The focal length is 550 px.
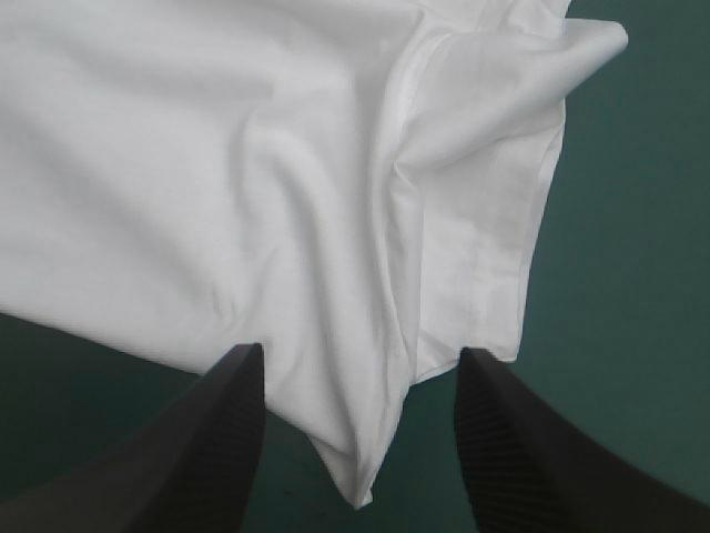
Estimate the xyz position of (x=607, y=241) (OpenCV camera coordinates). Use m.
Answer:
(0.128, 0.000, 0.279)

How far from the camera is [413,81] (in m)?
0.29

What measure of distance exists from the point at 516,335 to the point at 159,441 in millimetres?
223

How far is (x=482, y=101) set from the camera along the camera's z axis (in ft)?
0.92

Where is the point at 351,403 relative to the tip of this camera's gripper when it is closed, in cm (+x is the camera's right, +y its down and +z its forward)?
(-0.3, 4.4, 13.5)

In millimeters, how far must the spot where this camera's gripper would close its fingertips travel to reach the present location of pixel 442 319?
159

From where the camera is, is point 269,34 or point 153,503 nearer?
point 153,503

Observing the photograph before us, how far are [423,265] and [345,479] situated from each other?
110 mm

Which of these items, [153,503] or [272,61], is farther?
[272,61]

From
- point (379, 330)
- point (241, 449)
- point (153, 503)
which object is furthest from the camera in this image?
point (379, 330)

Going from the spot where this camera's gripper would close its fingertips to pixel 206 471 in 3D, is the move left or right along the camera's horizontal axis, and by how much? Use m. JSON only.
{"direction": "left", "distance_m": 0.023}

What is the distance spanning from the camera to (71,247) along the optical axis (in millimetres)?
291

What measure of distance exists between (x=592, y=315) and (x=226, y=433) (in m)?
0.23

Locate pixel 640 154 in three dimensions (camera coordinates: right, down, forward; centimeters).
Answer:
(14.7, -4.4, 28.4)

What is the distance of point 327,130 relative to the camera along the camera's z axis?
0.958 feet

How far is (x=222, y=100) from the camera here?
0.30 metres

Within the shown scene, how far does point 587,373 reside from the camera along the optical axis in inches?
10.67

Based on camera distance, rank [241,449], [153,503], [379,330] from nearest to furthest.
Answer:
[153,503] < [241,449] < [379,330]

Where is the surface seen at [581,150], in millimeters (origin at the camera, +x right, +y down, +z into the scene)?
(118, -47, 286)

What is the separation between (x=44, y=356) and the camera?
11.33 inches

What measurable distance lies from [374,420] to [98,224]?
6.89 inches

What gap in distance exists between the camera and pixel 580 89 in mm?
290

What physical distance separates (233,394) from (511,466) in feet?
0.15

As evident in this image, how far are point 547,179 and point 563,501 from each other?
0.24 metres

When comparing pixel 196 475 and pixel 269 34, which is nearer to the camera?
pixel 196 475

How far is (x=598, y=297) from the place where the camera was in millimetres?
276

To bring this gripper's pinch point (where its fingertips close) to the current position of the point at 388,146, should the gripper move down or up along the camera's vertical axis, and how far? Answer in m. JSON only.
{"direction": "up", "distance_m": 0.082}
